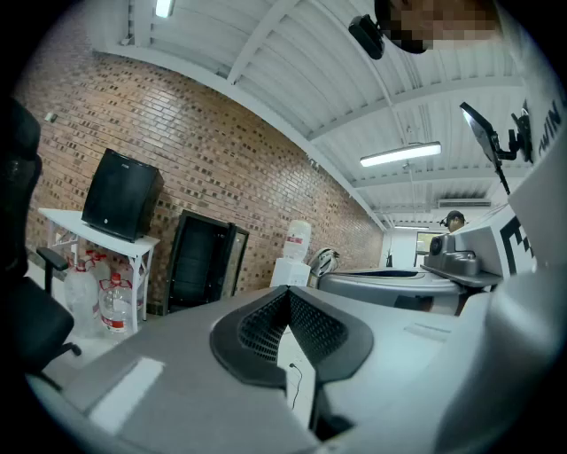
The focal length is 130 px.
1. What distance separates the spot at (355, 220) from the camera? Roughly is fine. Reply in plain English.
I'd say 3.0 m.
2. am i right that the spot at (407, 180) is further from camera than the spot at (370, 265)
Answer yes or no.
No.
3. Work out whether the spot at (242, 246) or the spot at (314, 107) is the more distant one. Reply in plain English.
The spot at (314, 107) is further.
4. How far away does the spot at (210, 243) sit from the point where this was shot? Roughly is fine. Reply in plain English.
1.1 m.
